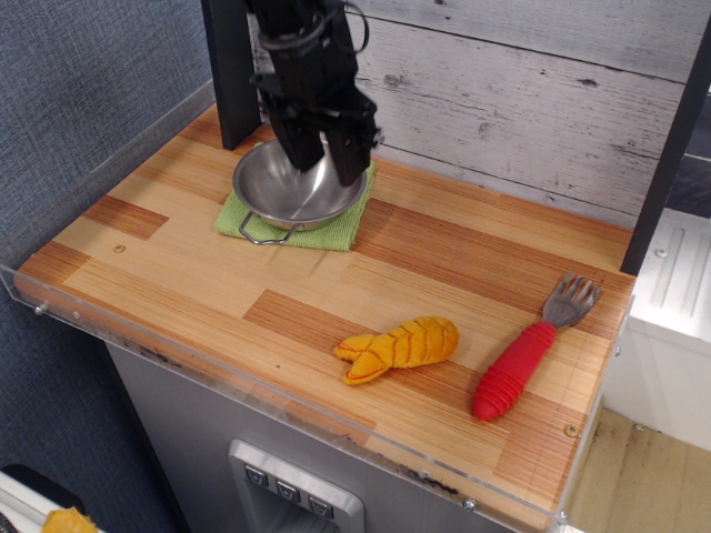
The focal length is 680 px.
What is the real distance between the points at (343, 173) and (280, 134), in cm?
5.4
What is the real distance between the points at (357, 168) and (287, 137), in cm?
5.2
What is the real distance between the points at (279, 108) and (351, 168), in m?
0.064
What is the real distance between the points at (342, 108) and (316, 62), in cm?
3.1
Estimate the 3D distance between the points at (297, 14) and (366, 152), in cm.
10.8
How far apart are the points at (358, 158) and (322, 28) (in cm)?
9.3
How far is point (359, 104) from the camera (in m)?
0.409
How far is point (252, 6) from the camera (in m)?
0.390
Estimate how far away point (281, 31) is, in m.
0.387
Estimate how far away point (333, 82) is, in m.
0.423
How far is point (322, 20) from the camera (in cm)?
39.4
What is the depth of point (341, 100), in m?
0.416
